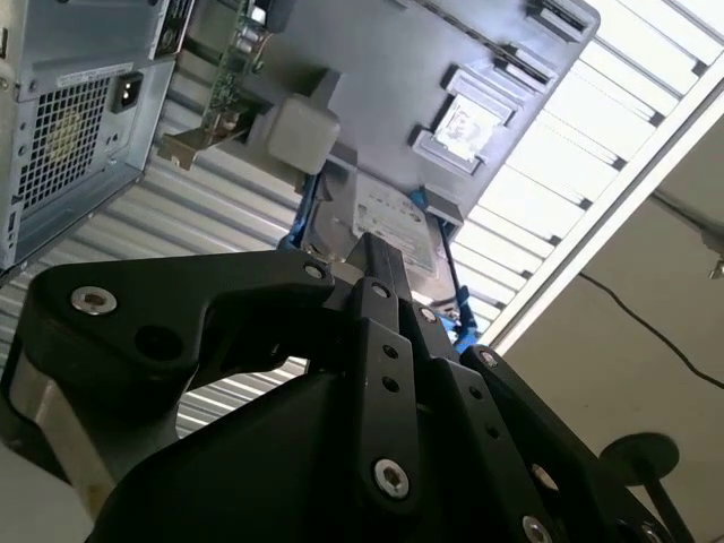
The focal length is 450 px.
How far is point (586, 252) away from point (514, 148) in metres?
0.126

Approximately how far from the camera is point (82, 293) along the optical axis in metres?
0.070

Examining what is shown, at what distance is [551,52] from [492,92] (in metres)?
0.046

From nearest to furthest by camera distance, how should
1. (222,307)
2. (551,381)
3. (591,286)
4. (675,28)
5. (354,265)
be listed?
(222,307), (354,265), (675,28), (591,286), (551,381)

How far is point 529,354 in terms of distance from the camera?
59.43 inches

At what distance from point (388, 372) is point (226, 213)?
33.0 centimetres

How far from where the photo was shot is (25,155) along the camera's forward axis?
19.3cm

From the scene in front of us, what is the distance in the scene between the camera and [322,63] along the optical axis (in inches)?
12.40

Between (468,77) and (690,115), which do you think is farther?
(690,115)

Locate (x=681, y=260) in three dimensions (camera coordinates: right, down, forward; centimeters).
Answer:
(94.3, -3.0, 130.3)

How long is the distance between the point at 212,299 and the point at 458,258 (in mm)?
342

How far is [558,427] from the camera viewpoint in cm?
9.6

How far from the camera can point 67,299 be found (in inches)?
2.68

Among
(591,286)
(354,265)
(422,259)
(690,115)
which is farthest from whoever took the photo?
(591,286)

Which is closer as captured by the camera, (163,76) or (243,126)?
(243,126)

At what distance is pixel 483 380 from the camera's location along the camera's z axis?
0.324 feet

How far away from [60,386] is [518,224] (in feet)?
1.223

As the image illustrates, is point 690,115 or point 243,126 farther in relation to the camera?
point 690,115

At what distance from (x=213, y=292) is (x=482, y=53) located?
0.969 ft

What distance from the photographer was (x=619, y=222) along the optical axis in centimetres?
38.4

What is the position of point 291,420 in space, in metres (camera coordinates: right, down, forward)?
(-0.012, 0.025, 0.073)

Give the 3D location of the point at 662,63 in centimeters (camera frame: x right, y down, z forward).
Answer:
(21.7, -15.0, 32.0)

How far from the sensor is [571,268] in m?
0.408
